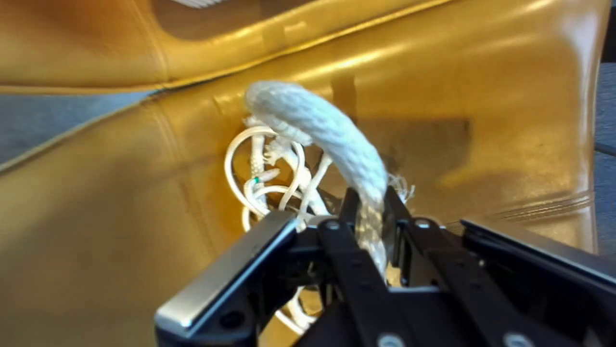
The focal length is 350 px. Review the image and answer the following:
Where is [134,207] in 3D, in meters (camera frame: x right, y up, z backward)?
(-0.142, -0.028, -0.290)

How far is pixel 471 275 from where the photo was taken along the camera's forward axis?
0.10 meters

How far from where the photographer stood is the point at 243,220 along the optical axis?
365 mm

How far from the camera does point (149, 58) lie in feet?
0.92

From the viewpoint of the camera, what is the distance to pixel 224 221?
1.205 ft

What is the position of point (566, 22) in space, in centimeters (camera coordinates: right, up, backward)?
(21.3, 12.4, -29.1)

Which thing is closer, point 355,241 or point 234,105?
point 355,241

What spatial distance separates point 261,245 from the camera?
0.364 ft

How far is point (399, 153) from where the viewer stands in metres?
0.35

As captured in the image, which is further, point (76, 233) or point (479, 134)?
point (479, 134)

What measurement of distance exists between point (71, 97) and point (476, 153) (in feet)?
1.14

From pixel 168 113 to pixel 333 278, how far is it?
258mm

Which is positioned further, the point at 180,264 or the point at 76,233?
the point at 180,264

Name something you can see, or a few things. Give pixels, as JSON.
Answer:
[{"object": "thick white braided rope", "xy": [331, 130]}]

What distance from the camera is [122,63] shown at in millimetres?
263

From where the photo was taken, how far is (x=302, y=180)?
0.34 metres

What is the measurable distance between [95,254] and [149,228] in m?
0.06

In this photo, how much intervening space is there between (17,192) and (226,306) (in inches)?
7.52
